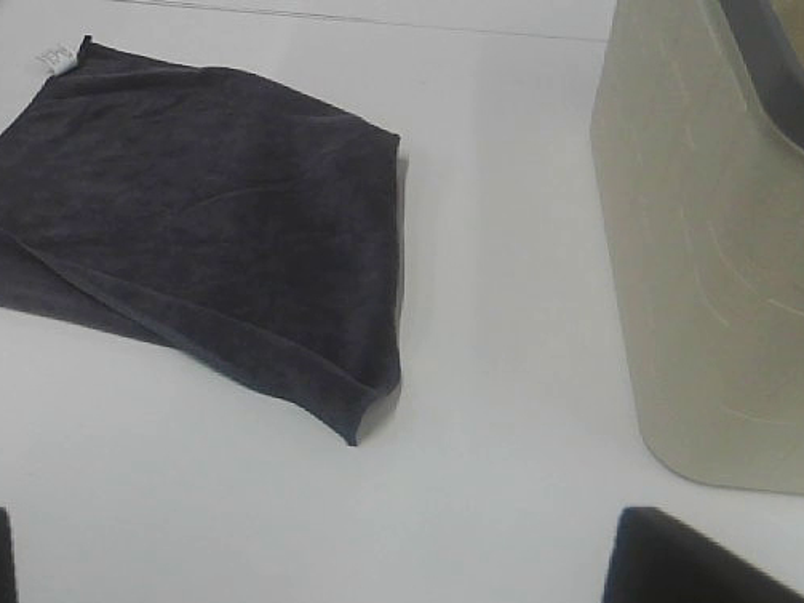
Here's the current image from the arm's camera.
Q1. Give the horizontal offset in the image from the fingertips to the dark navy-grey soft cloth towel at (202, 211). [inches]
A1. left: 2.4 inches

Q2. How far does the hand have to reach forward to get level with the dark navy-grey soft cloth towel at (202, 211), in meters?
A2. approx. 0.422 meters

